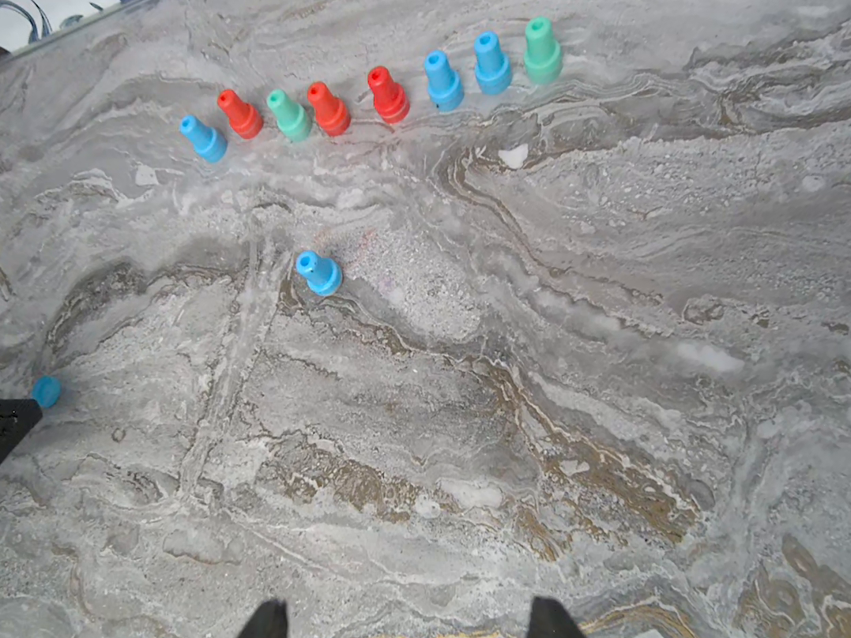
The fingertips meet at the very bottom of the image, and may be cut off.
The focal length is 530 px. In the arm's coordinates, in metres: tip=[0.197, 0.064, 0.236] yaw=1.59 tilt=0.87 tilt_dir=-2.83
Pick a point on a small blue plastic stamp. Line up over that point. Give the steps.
Small blue plastic stamp: at (321, 272)
Going straight down, the gripper lands at: (545, 576)
Gap right in the picture ≈ -0.139 m
Gap up in the picture ≈ 0.183 m
Picture right, in the arm's axes = (cos(yaw), sin(yaw)) = (cos(1.59), sin(1.59)) = (-0.019, 1.000)
Picture up, in the arm's axes = (-sin(yaw), cos(yaw)) = (-1.000, -0.019)
Move = gap right × picture right + gap up × picture up = -0.139 × (-0.019, 1.000) + 0.183 × (-1.000, -0.019) = (-0.180, -0.142) m
Goal = tip + move = (0.197, 0.064) + (-0.180, -0.142) = (0.017, -0.078) m
Distance to move = √((-0.180)² + (-0.142)²) = 0.229 m
Lined up to begin with (within 0.02 m)? 0.229 ≥ 0.02, so no
